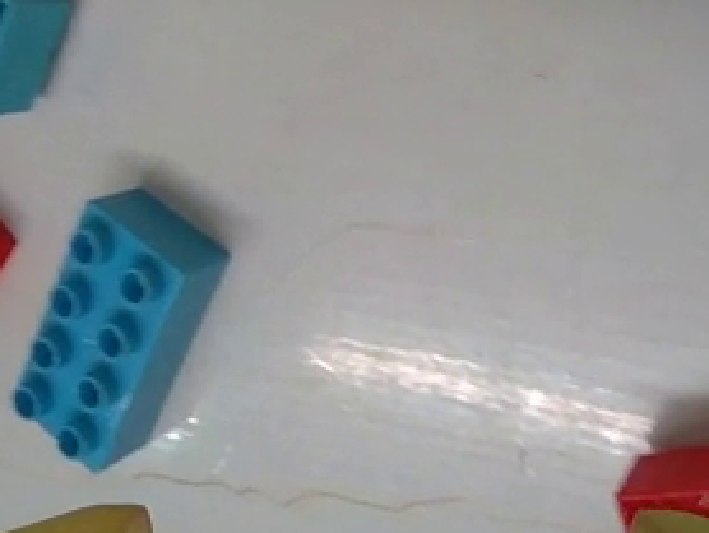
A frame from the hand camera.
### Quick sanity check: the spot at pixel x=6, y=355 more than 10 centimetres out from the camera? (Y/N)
Y

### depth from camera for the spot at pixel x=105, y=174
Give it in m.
0.255 metres

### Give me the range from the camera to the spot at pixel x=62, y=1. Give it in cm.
24.2 centimetres

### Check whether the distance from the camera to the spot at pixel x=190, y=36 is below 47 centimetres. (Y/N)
Y

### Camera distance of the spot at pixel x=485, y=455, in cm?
22.2 centimetres

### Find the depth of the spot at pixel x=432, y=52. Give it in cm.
20.5 centimetres

